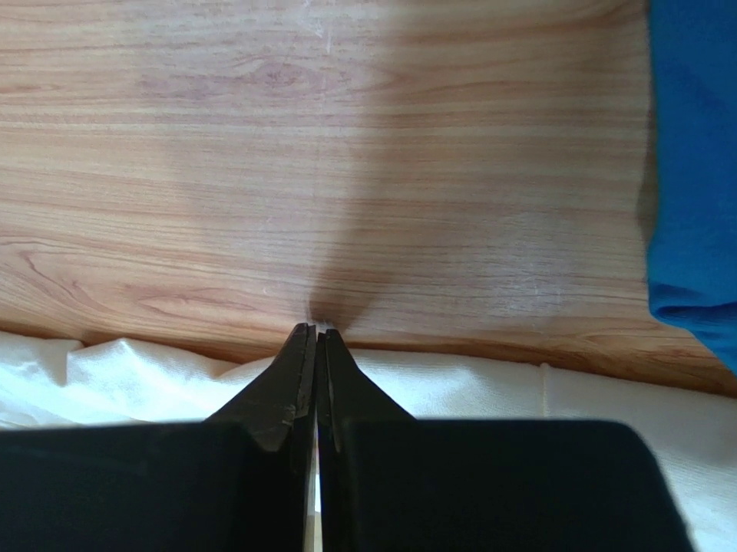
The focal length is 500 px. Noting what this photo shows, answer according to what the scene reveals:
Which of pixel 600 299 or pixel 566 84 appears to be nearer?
pixel 566 84

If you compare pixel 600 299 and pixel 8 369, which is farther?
pixel 8 369

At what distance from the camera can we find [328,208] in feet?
0.368

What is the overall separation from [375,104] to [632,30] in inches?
1.56

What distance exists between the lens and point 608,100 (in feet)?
0.265

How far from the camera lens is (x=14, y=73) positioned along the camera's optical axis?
0.332 feet

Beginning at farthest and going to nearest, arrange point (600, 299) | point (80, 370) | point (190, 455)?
point (80, 370) → point (600, 299) → point (190, 455)

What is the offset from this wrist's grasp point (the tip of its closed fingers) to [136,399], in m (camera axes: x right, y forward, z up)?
(-0.082, 0.051, -0.035)

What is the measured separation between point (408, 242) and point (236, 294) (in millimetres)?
62

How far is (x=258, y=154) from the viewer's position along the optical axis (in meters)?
0.104

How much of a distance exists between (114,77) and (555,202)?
91 millimetres

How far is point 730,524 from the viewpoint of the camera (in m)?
0.129

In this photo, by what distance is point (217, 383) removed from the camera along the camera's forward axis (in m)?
0.174

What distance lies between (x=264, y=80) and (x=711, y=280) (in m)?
0.087

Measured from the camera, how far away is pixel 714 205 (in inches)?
3.21

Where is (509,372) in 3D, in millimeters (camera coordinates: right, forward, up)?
(38, 139, -26)

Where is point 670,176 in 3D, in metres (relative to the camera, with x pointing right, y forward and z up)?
(0.047, 0.083, 0.016)

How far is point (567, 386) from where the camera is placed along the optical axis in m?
0.135

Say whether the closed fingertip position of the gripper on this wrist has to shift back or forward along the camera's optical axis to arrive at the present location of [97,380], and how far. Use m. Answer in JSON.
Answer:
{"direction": "forward", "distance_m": 0.051}

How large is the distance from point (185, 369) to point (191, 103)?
113 mm

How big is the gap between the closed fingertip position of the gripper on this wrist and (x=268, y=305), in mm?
17

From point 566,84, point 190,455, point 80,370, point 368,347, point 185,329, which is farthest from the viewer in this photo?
point 80,370

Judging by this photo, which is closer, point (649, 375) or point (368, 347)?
point (649, 375)

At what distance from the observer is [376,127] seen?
0.093m

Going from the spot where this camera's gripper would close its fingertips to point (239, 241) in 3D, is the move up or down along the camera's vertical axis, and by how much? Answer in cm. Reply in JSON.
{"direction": "up", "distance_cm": 2.6}

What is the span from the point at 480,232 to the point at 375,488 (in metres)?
0.082

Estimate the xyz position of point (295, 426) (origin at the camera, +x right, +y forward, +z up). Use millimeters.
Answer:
(-11, 73, -22)
